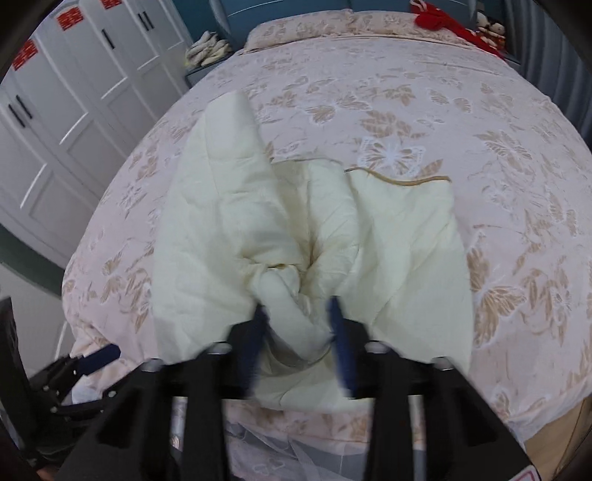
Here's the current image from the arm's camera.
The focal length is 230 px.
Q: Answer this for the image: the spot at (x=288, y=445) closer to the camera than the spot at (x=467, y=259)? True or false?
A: true
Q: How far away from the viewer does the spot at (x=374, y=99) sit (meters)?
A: It's about 0.415 meters away.
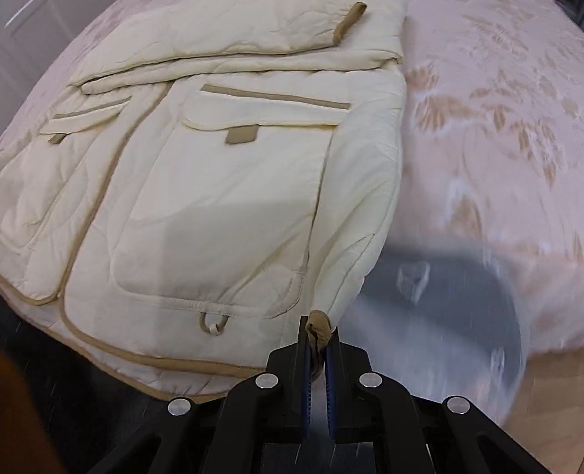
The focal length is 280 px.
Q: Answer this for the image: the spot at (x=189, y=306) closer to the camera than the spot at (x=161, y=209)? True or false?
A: true
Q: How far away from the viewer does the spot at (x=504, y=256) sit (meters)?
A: It's about 0.194 meters away.
